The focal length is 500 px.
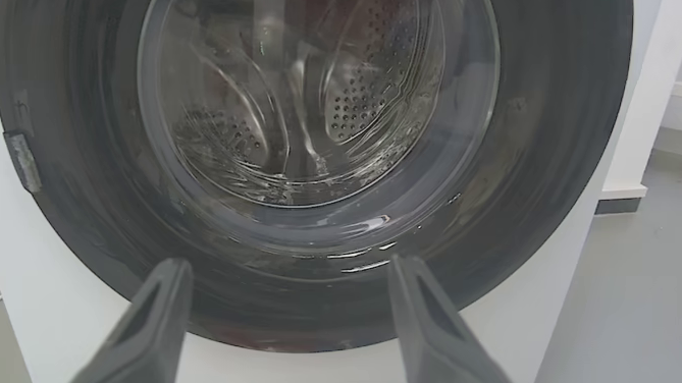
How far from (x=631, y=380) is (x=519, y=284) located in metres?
0.403

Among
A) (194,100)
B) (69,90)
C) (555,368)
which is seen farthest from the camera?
(555,368)

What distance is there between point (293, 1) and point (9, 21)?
20.8 cm

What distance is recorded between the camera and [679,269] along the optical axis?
1.098m

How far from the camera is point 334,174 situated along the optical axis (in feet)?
1.673

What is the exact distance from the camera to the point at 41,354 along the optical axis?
18.85 inches

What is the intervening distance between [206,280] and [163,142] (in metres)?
0.128

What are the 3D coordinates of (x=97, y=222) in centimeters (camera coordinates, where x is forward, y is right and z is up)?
(40.0, -20.1, -2.6)

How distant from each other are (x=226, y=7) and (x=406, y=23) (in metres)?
0.151

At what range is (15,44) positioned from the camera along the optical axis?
0.337 meters

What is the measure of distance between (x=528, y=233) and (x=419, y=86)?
0.559ft

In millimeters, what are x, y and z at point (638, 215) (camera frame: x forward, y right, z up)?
(1318, 764, -63)

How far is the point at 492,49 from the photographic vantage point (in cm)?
42.9

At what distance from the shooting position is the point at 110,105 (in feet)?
1.279

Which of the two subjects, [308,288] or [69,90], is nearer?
[69,90]

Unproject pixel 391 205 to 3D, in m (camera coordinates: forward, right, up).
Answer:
(0.512, 0.050, -0.015)

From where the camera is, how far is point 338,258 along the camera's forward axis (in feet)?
1.579

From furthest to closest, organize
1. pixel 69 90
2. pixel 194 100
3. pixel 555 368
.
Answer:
pixel 555 368, pixel 194 100, pixel 69 90

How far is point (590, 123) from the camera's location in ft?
1.425

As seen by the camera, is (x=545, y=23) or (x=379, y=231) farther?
(x=379, y=231)

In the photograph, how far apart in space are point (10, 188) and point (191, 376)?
0.862 ft

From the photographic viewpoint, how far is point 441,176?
49.6cm

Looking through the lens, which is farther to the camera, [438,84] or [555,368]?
[555,368]
